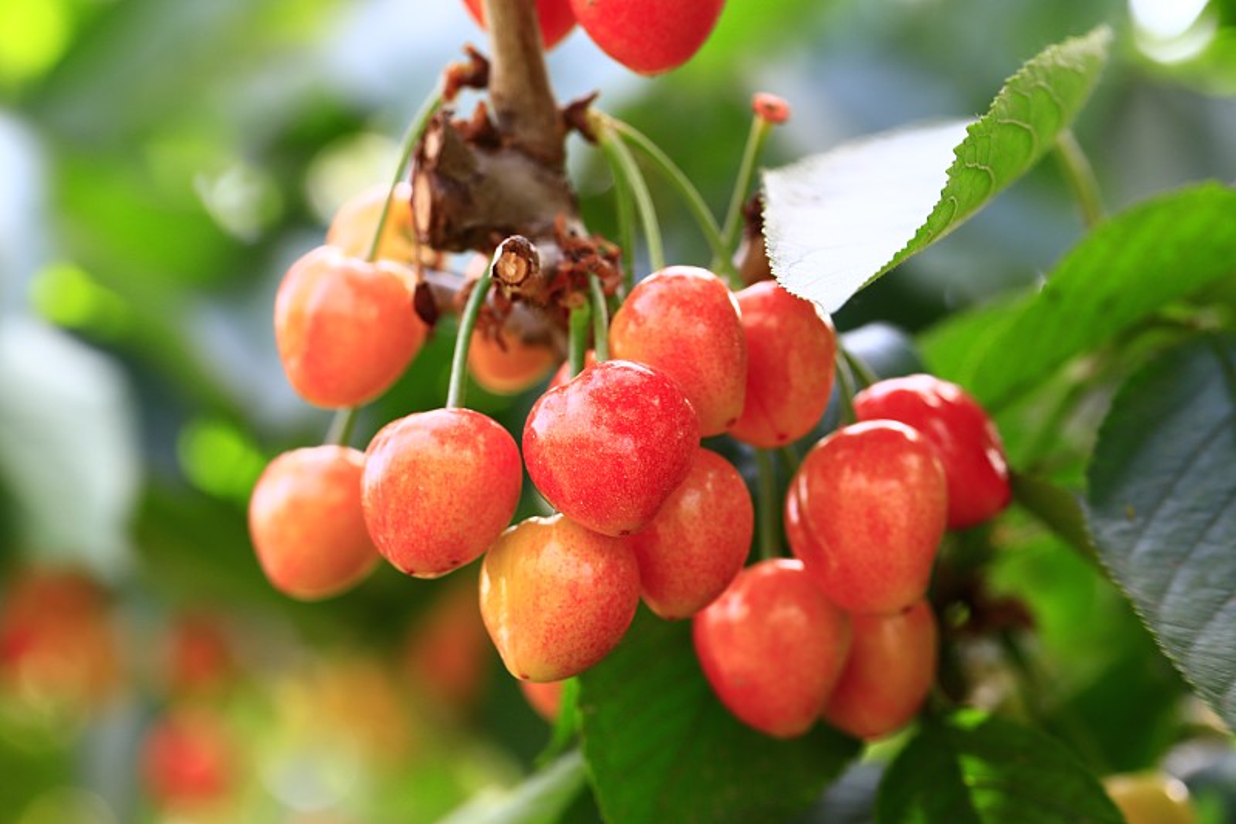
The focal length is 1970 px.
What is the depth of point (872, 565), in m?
0.248
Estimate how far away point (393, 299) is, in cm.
26.4
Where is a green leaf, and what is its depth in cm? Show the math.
Pixel: (918, 178)
Edges: (773, 268), (1110, 39)
Size in the image = √((1110 − 773)² + (268 − 39)²) = 407 px
Physical size ≈ 5.0 cm
Depth = focal length × physical size / size in the image = 1970 × 5.0 / 407 = 24.2 cm
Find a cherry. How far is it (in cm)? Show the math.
Pixel: (869, 515)
Edges: (865, 611), (872, 421)
Size in the image = √((872 − 865)² + (611 − 421)²) = 190 px
Physical size ≈ 2.4 cm
Depth = focal length × physical size / size in the image = 1970 × 2.4 / 190 = 24.9 cm
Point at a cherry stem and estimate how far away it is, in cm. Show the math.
Pixel: (404, 164)
Edges: (370, 262), (439, 84)
Size in the image = √((439 − 370)² + (262 − 84)²) = 191 px
Physical size ≈ 2.6 cm
Depth = focal length × physical size / size in the image = 1970 × 2.6 / 191 = 26.8 cm
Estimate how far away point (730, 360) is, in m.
0.235
